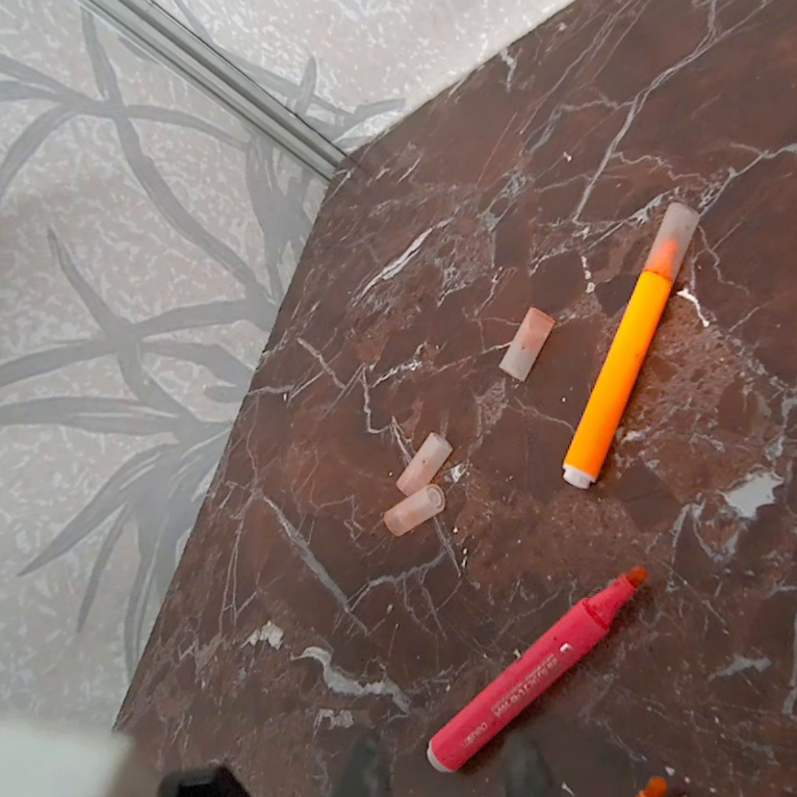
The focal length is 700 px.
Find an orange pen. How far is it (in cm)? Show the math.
Pixel: (618, 373)
Edge pixels: (575, 484), (685, 205)
Size in pixels = sqrt((685 - 575)**2 + (484 - 205)**2) = 300 px
True size ~ 13.5 cm
Depth = focal length * true size / size in pixels = 700 * 13.5 / 300 = 31.5 cm
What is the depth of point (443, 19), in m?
0.642
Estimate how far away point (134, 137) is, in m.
0.736
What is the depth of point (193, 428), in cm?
74.4
